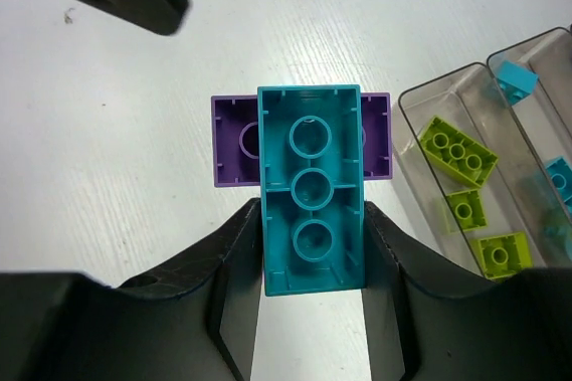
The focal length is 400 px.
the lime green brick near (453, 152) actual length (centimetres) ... 6.3
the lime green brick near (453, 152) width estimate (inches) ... 1.4
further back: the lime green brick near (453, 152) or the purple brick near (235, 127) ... lime green brick
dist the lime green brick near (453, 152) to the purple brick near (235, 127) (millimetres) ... 246
